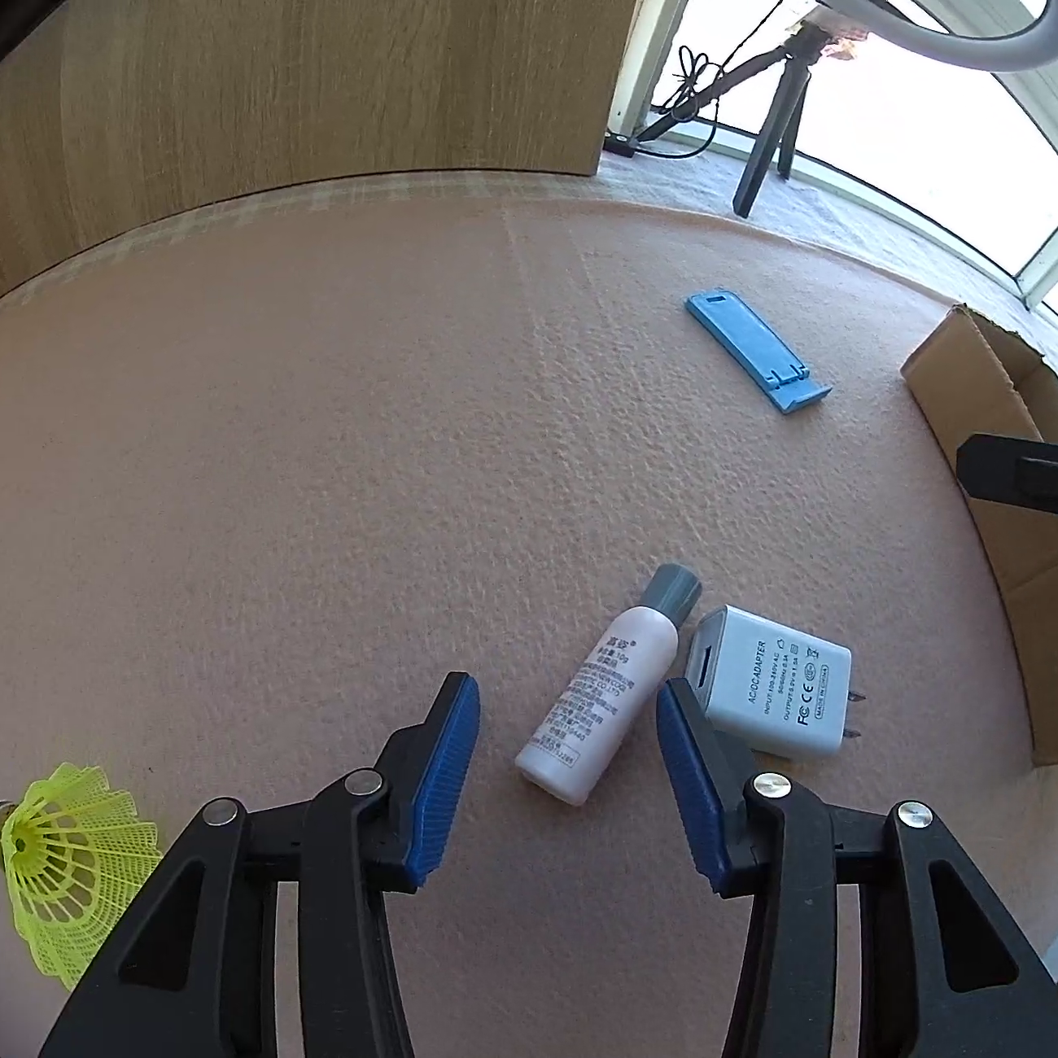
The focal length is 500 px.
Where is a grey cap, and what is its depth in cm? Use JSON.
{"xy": [671, 592], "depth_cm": 13.9}
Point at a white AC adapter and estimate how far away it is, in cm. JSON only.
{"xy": [770, 684], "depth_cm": 12.4}
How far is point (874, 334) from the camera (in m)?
0.260
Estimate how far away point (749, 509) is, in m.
0.174
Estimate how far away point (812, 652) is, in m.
0.130
